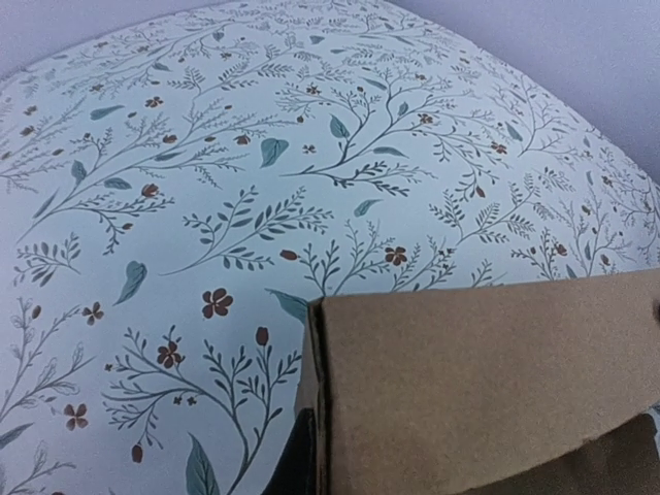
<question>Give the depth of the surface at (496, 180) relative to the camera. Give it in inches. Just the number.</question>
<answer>10.4</answer>
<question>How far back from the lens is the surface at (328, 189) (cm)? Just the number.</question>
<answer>22.8</answer>
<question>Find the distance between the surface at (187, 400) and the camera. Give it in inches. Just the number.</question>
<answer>5.5</answer>
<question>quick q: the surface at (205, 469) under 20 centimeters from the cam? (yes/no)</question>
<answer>Yes.</answer>
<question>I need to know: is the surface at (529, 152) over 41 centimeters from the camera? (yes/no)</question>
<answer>No.</answer>
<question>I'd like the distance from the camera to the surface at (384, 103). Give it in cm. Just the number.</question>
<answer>30.5</answer>
